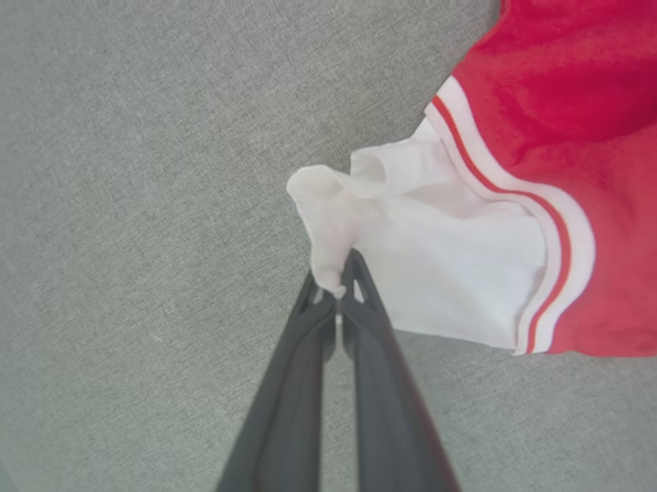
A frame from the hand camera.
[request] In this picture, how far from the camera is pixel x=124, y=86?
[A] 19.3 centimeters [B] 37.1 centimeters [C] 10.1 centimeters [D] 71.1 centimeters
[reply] A
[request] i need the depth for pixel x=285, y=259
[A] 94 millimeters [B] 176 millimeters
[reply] B
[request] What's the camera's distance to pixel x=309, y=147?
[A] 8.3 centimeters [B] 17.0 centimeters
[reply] B
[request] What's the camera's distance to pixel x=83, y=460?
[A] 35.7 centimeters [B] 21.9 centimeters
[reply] B
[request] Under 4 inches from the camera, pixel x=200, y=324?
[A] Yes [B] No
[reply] B
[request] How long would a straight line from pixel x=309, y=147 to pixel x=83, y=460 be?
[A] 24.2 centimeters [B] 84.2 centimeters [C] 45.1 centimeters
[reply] A
